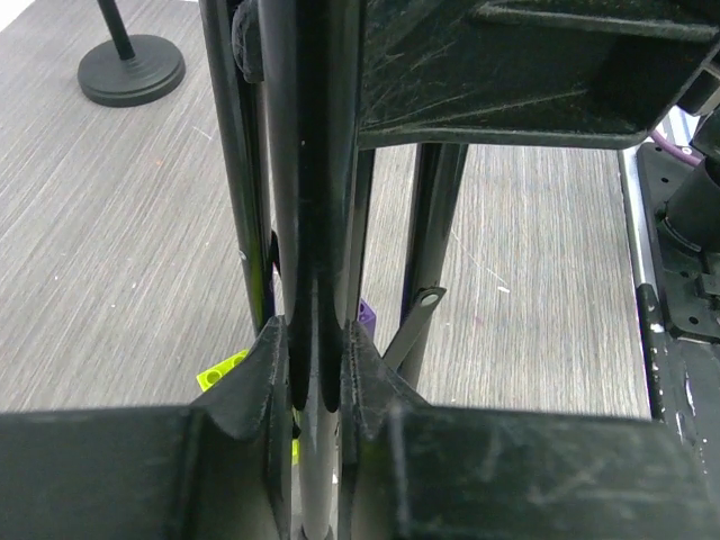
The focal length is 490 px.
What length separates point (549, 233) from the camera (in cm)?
40.7

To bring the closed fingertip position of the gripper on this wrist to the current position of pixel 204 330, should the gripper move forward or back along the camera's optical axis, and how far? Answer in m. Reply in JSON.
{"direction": "forward", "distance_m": 0.192}

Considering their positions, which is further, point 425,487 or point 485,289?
point 485,289

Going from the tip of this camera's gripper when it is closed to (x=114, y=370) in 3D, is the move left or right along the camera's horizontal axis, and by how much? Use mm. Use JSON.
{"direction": "left", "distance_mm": 154}

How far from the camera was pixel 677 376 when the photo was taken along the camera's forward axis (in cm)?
33.9

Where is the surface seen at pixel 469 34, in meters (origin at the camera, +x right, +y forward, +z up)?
(0.018, 0.081, 0.039)

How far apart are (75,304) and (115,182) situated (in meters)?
0.126

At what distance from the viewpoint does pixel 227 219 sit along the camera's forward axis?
0.400 metres

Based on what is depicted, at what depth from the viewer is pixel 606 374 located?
0.338m

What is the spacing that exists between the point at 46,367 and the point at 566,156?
0.463 metres

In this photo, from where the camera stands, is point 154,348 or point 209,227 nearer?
point 154,348

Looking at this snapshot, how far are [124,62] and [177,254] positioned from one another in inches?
10.13

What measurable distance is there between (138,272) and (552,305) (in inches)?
12.35

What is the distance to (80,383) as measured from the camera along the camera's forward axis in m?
0.312

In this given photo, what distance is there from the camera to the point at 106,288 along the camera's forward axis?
0.356m

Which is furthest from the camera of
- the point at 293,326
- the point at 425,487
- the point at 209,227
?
the point at 209,227

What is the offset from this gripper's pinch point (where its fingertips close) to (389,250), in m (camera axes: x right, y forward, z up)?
(0.037, 0.241, 0.034)

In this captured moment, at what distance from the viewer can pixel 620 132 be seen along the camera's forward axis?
0.104 metres

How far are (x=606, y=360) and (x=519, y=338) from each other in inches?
2.31

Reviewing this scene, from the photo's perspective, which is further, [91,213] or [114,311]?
[91,213]

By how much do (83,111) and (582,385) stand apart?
0.509 meters

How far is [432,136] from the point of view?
0.307 ft

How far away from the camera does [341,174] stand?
0.082 metres

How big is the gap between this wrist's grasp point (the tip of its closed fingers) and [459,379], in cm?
20.5

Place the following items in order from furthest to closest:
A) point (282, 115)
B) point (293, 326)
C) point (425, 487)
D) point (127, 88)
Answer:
1. point (127, 88)
2. point (293, 326)
3. point (282, 115)
4. point (425, 487)

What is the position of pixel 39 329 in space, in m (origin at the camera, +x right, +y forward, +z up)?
(-0.232, 0.333, -0.043)

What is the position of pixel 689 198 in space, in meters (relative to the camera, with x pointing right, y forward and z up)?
(0.243, 0.377, 0.053)
